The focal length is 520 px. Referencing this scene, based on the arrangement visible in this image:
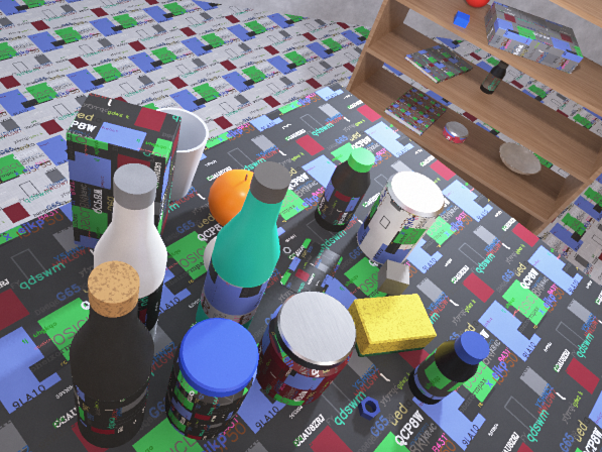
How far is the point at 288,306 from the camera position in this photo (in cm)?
48.8

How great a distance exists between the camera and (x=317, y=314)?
1.613 feet

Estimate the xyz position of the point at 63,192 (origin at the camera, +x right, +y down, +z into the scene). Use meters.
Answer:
(-0.812, -0.116, 1.718)

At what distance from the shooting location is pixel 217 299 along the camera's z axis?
19.35 inches

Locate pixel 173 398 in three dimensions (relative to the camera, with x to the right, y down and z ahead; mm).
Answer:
(-110, 149, 440)

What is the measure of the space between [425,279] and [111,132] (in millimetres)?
436

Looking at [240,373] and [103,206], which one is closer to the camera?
[240,373]

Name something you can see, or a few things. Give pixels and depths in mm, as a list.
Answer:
- box [110, 147]: 461 mm
- card [312, 268]: 650 mm
- bottle [345, 191]: 644 mm
- can [399, 217]: 619 mm

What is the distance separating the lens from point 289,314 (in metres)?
0.48

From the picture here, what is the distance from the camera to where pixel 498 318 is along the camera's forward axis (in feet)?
2.26

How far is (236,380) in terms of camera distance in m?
0.41

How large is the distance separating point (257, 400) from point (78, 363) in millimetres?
222

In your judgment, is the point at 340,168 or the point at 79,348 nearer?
the point at 79,348

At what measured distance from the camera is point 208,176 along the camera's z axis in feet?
2.30

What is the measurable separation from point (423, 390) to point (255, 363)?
232 mm

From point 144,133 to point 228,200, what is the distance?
150 mm

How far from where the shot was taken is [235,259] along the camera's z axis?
444mm
